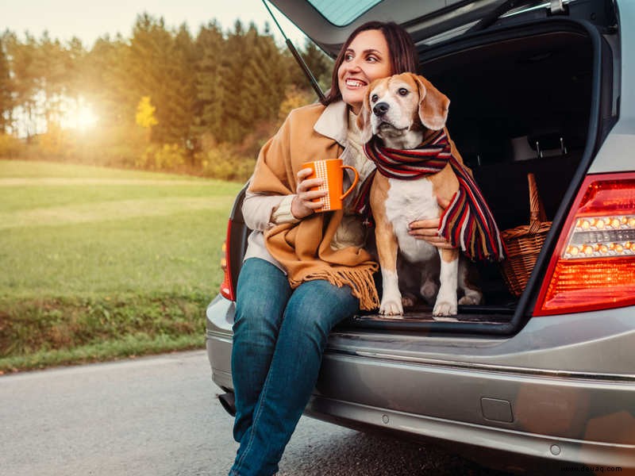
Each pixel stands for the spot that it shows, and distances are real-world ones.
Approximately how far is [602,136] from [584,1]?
36.9 inches

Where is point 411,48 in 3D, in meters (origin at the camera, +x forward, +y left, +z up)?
(2.80, -0.41, 0.82)

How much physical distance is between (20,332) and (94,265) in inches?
167

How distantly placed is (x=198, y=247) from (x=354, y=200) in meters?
10.9

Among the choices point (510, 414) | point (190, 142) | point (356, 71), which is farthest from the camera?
point (190, 142)

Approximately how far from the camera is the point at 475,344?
179cm

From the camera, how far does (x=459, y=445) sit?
1.78 metres

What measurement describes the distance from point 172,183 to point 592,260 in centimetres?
2231

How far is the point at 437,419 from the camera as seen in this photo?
5.92 feet

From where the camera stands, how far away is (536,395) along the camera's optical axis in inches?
63.0

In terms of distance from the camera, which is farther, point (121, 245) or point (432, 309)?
point (121, 245)

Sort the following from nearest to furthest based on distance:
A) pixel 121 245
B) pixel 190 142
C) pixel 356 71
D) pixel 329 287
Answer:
pixel 329 287 < pixel 356 71 < pixel 121 245 < pixel 190 142

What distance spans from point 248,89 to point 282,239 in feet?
86.1

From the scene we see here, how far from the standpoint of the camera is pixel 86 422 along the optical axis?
3.73 m

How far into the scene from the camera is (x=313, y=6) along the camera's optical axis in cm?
299

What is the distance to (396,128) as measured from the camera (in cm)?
247

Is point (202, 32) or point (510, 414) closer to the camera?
point (510, 414)

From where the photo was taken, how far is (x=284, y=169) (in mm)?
2674

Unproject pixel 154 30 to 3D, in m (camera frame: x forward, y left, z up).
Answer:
(29.58, 7.41, 9.43)

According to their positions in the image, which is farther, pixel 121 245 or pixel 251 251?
pixel 121 245

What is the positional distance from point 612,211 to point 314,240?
1118 mm

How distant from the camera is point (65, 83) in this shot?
21703 mm

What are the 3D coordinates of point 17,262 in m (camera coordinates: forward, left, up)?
(10.37, 4.79, -0.39)
